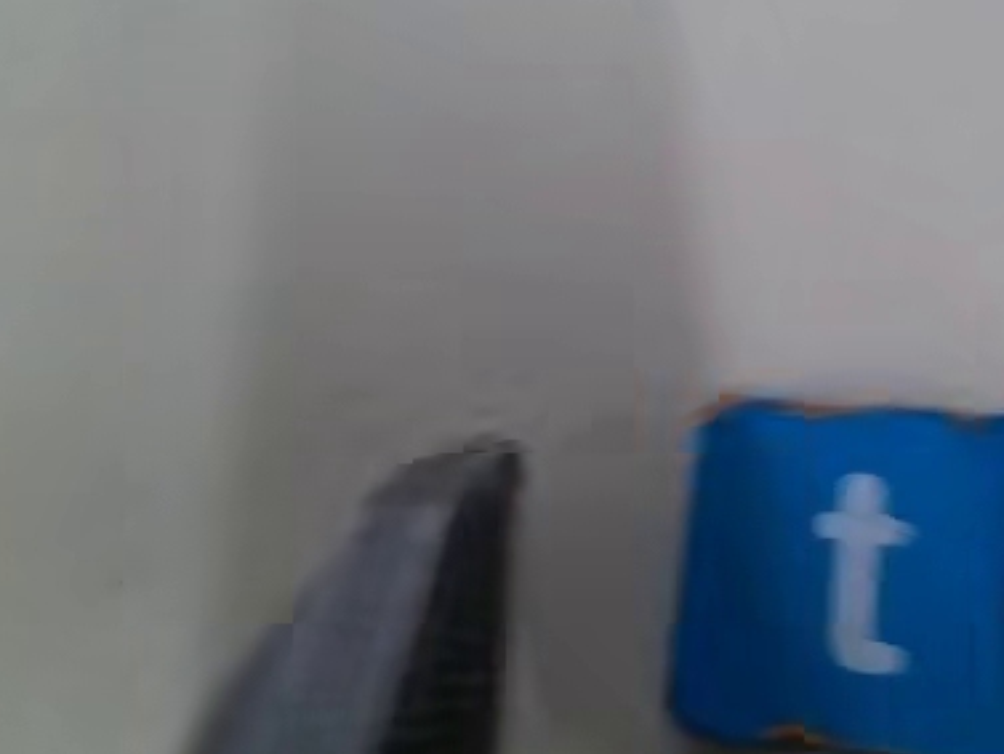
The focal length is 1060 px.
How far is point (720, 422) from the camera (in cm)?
9.7
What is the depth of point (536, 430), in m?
0.109
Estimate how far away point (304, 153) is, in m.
0.125
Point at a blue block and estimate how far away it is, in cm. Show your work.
Position in the image: (866, 611)
Endpoints: (858, 752), (878, 412)
Span in the image = √((878 - 858)² + (752 - 412)²) = 341 px
Physical span ≈ 2.9 cm
Depth = focal length · physical span / span in the image = 1060 · 2.9 / 341 = 9.0 cm
